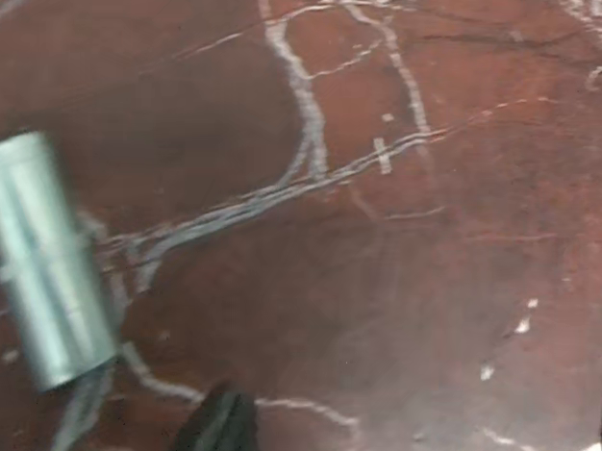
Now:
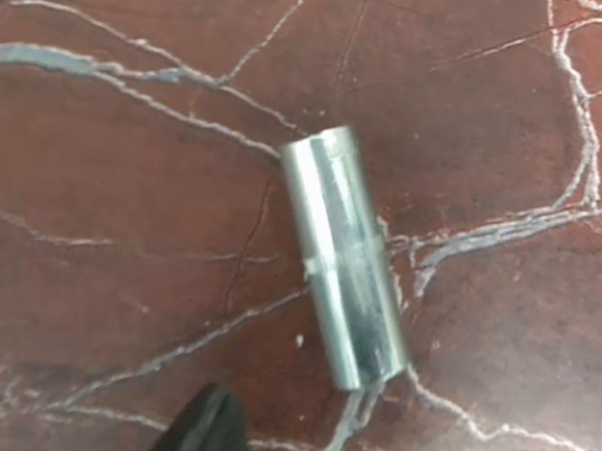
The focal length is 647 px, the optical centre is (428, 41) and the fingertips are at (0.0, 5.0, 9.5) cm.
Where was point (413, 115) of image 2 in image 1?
[125, 118]
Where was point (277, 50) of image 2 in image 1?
out of view
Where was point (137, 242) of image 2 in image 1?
out of view
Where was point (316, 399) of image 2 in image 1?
[34, 412]
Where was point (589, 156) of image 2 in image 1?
[313, 132]
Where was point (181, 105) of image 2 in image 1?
out of view
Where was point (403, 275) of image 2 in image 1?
[124, 273]
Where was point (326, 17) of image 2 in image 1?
[24, 34]
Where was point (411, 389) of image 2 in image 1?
[138, 383]
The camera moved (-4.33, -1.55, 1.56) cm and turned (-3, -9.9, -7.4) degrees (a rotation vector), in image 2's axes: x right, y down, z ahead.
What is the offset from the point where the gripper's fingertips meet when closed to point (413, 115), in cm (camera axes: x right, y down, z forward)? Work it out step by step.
In image 1: (125, 118)
Lens distortion: small
With the camera's turn undone = (125, 118) rotated by (3, 9.9, 7.4) degrees = (248, 50)
Parallax in x = 248 - 413 = -165 px
Pixels from centre = 248 - 428 = -180 px
Depth = (focal length * move right - pixels from centre * move ahead) / parallax = (647 * (-4.33) - (-180) * 1.56) / (-165) = (-2801.51 - (-280.8)) / (-165) = -2520.71 / (-165) = 15.3 cm
Right of the camera ≈ -0.4 cm
Down from the camera ≈ 1.6 cm
Offset = (right, down, depth) - fingertips = (-0.4, 1.6, 15.3) - (0.0, 5.0, 9.5) = (-0.4, -3.4, 5.8) cm
Between the fingers? no
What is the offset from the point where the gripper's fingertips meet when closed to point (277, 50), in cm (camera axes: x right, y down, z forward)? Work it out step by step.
In image 1: out of view, so can't triangulate
Depth by eye ≈ 14.9 cm
Right of the camera = (x - centre x) * depth / focal length = (277 - 428) * 14.9 / 647 = -3.5 cm
Down from the camera = (y - centre y) * depth / focal length = (50 - 41) * 14.9 / 647 = 0.2 cm
Offset = (right, down, depth) - fingertips = (-3.5, 0.2, 14.9) - (0.0, 5.0, 9.5) = (-3.5, -4.8, 5.4) cm
Between the fingers? no
